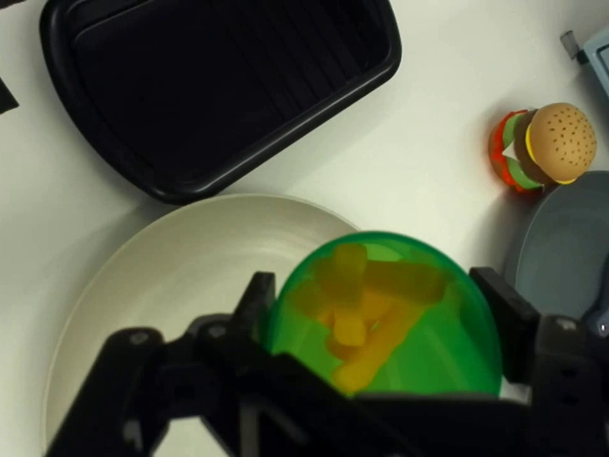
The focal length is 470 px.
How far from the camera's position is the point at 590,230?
454 mm

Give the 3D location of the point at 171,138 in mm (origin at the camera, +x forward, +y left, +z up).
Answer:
(305, 88, 60)

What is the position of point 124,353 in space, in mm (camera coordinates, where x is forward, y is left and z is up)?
(104, 41, -29)

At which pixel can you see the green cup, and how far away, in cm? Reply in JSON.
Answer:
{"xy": [457, 355], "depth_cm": 13.8}

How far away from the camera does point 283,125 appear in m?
0.309

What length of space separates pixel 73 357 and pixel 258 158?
0.159 meters

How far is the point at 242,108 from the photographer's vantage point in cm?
33.0

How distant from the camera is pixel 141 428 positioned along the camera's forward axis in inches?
3.70

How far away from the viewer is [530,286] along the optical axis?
1.369 feet

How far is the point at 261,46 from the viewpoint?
342 mm

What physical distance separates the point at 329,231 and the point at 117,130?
153 mm

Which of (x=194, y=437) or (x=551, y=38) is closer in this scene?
(x=194, y=437)

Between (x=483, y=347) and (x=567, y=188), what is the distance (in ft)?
1.137

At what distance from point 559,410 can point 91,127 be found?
0.256 metres

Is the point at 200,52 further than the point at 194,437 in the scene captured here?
Yes

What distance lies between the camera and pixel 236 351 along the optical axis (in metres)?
0.104

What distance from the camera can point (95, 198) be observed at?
289 millimetres

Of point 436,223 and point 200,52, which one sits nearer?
point 200,52
